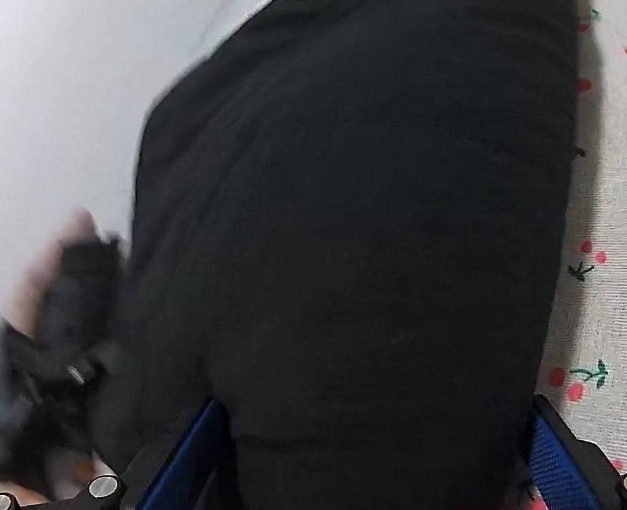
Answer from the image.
Is it the case that pixel x=405, y=496 lies farther from the camera than pixel x=93, y=293?
(A) No (B) Yes
(A)
Depth of pixel x=481, y=238 from the viewer?
(A) 0.060 m (B) 0.019 m (C) 0.107 m (D) 0.033 m
(C)
Find the depth of pixel x=425, y=442.
(A) 0.095 m (B) 0.172 m
(A)
